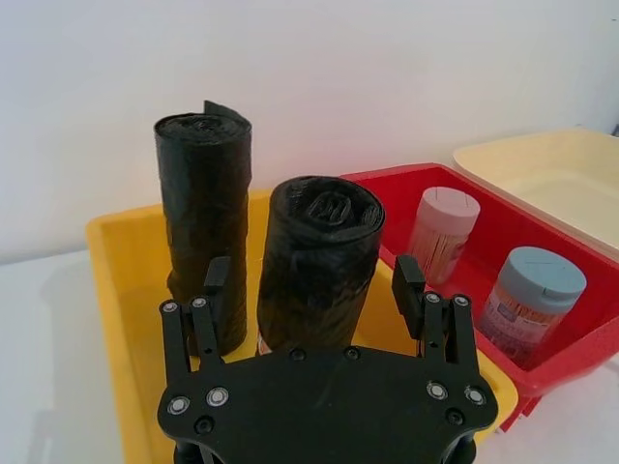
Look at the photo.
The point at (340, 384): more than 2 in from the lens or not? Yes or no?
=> Yes.
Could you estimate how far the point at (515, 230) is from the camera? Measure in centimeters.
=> Somewhere near 39.0 cm.
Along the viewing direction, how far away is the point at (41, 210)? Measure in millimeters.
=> Close to 344 mm.
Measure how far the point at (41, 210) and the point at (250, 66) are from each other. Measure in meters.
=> Looks like 0.233 m.
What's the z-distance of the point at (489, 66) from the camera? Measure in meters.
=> 0.496 m.
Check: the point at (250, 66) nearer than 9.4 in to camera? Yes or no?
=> No.
